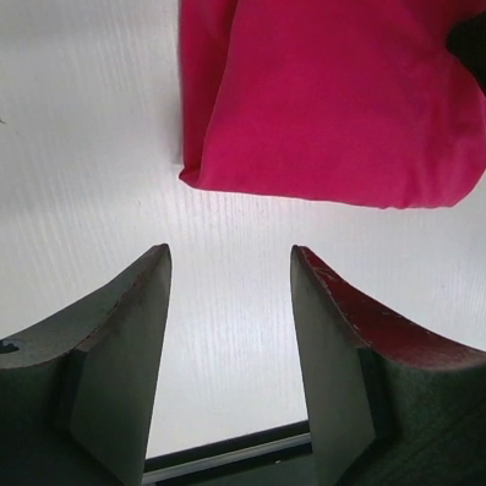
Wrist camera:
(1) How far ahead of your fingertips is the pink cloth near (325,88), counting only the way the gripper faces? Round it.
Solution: ~11 centimetres
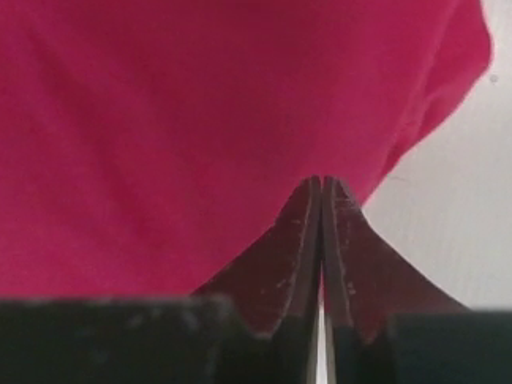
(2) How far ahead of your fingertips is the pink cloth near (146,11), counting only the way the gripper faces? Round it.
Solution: ~5 centimetres
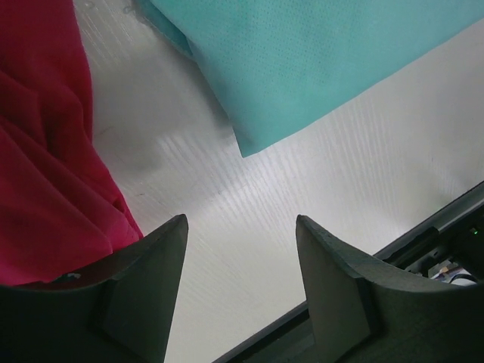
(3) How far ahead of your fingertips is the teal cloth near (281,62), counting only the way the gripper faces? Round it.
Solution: ~4 centimetres
